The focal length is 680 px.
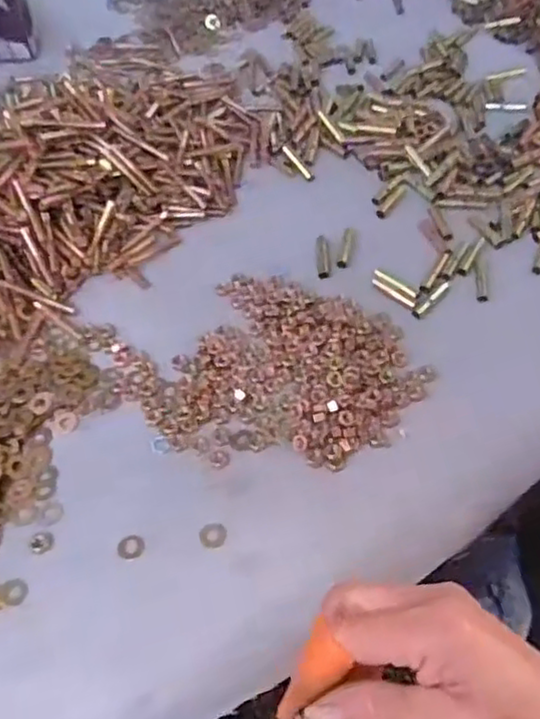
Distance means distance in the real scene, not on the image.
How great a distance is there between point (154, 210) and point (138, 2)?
458 millimetres

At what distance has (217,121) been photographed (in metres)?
0.716

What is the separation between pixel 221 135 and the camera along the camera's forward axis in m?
0.702

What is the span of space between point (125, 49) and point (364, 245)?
18.16 inches

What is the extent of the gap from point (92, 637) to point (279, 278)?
12.20 inches

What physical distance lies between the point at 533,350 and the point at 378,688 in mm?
347

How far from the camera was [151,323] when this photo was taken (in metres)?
0.571

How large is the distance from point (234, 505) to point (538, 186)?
0.419 metres

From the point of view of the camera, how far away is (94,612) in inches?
17.38

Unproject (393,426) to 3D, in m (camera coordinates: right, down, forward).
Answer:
(0.090, 0.049, 0.490)

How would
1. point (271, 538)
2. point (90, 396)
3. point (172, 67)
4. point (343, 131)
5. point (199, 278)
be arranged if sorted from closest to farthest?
point (271, 538) → point (90, 396) → point (199, 278) → point (343, 131) → point (172, 67)

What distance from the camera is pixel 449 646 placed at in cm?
26.7

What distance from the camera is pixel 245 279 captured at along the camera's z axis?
1.915ft

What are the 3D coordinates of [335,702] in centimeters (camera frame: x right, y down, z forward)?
(2.7, 14.3, 28.3)

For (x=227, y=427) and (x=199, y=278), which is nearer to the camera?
(x=227, y=427)

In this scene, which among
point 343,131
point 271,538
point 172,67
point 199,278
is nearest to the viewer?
point 271,538

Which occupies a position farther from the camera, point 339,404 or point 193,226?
point 193,226

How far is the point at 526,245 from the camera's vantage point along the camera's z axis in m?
0.588

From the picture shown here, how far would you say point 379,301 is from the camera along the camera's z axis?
0.558 metres

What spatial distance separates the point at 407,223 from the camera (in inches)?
24.16

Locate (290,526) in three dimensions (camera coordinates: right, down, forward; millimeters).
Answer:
(14, 112, 457)

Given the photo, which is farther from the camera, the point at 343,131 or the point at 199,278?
the point at 343,131

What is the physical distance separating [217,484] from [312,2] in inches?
28.72
